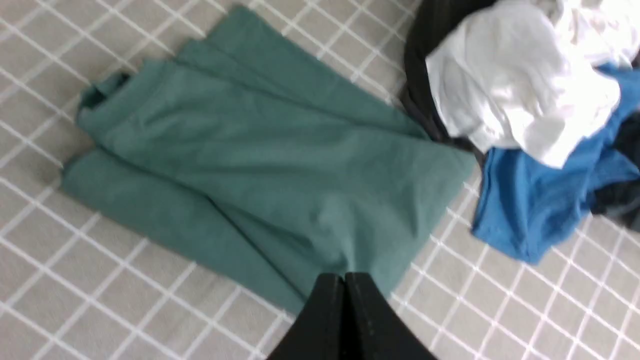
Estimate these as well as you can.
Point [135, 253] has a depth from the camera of 16.2 inches.
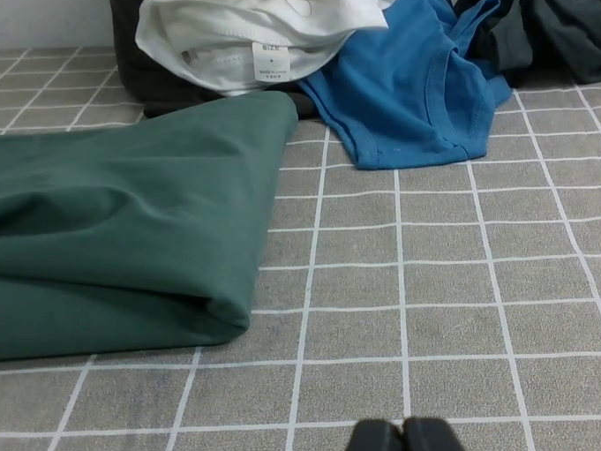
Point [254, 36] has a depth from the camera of 22.9 inches.
